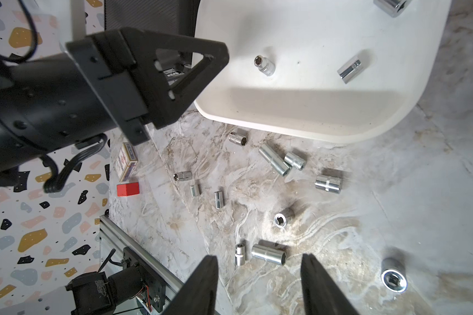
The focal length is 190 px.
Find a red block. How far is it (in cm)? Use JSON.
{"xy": [126, 189], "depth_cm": 45.9}
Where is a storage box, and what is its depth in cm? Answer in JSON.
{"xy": [126, 161], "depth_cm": 47.2}
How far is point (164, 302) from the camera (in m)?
0.42
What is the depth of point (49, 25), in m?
0.46
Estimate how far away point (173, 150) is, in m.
0.39
